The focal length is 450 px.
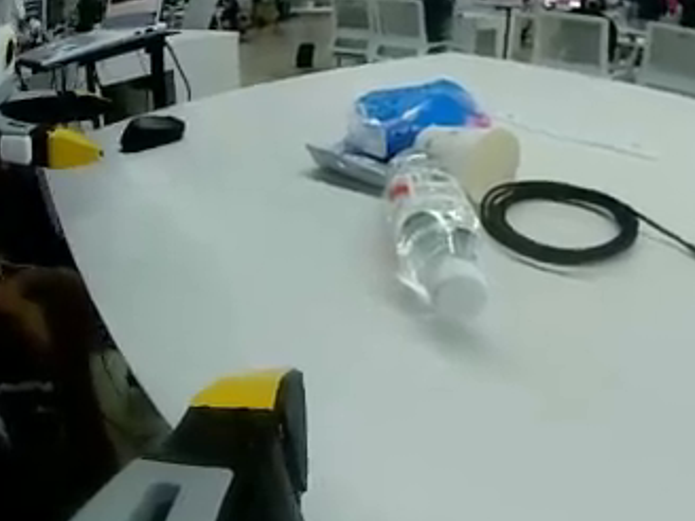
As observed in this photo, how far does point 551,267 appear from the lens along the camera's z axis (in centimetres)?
30.1

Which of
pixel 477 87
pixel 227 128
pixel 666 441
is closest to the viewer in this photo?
pixel 666 441

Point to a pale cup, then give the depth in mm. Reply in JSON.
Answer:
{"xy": [475, 155], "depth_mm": 358}

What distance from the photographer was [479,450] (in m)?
0.191

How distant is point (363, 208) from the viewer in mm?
399

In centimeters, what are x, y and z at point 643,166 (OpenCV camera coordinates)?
(35.4, -10.9, 44.7)

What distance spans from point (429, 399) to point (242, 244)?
0.664ft

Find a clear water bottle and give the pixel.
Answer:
(429, 225)

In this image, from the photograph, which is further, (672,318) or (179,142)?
(179,142)

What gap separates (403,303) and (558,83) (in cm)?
83.5

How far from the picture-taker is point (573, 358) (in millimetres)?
227

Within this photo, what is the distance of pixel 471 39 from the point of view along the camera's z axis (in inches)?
142.55

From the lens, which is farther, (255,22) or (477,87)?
(255,22)

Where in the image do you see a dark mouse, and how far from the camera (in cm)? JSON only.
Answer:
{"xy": [147, 132], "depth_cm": 56.0}

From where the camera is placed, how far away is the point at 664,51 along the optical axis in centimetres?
186.9

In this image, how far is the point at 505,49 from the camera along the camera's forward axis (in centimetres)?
368.3

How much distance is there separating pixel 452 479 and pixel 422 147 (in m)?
0.306

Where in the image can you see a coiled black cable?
(558,221)

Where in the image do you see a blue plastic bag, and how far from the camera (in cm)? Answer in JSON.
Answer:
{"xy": [405, 109], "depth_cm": 44.4}

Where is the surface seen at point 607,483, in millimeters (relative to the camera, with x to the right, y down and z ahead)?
(102, 107, 159)

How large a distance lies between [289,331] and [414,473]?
0.118 metres

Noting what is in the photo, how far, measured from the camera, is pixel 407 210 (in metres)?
0.284
